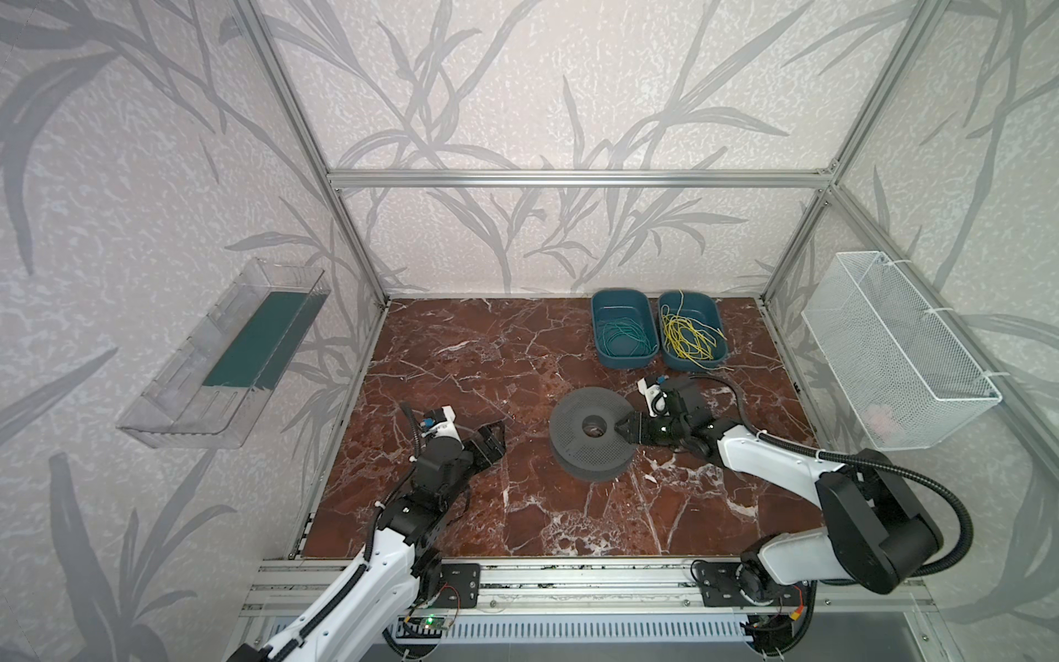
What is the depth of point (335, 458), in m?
0.92
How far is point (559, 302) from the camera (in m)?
1.23
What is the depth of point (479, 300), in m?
1.24
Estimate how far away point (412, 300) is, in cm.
124.2
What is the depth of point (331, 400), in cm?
103.0
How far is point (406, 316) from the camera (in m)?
1.19
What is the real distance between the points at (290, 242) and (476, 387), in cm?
52.2
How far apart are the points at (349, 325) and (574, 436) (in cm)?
69.5
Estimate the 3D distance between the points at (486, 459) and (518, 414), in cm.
25.1
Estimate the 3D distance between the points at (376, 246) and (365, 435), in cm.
51.5
